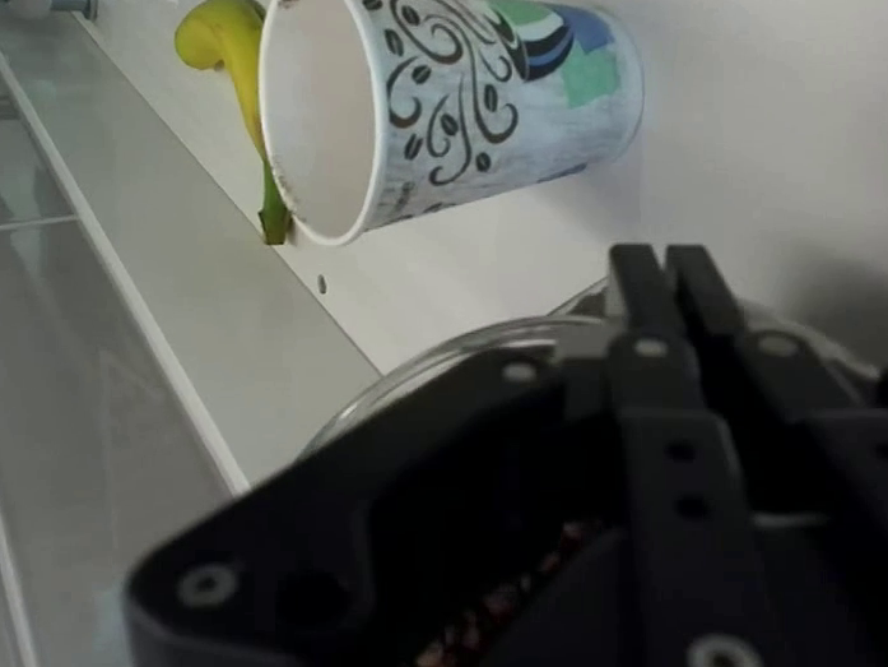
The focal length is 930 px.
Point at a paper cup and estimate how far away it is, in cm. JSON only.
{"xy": [447, 97], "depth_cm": 27.0}
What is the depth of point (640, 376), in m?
0.121
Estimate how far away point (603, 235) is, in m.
0.363
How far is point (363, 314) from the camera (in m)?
0.539
